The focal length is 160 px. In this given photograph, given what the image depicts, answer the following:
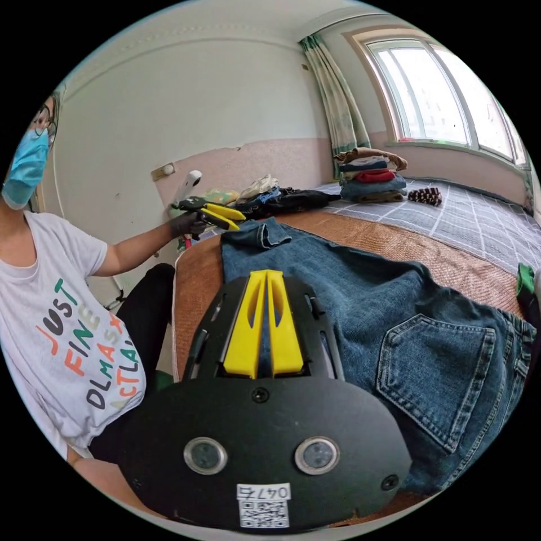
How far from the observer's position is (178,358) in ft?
1.192

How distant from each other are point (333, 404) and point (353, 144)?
3135mm

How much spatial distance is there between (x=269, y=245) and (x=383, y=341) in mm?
566

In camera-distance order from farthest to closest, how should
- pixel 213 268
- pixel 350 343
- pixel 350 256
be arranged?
pixel 213 268 > pixel 350 256 > pixel 350 343

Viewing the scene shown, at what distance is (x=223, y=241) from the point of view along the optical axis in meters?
0.846

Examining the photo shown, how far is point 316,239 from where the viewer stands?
0.661 m

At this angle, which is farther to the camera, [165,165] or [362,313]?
[165,165]

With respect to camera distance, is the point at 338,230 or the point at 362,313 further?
the point at 338,230

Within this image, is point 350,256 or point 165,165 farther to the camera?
point 165,165

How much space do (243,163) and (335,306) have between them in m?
2.275

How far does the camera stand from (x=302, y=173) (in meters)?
2.290

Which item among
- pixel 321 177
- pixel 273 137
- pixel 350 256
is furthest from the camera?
pixel 321 177

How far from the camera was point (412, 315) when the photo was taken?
0.268 m

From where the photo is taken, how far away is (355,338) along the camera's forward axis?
10.09 inches

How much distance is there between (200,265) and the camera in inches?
30.74

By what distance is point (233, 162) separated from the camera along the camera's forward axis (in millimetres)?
1768

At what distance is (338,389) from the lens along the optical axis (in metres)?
0.047

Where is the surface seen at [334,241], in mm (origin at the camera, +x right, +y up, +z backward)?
(273, 157, -666)

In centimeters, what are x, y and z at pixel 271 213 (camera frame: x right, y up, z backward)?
(-0.9, 51.8, -125.2)

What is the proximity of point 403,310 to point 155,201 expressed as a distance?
2.399 meters

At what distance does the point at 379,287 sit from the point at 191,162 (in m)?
2.286

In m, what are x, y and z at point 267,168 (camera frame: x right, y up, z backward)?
(-0.082, 1.568, -2.008)

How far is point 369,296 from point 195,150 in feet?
7.664
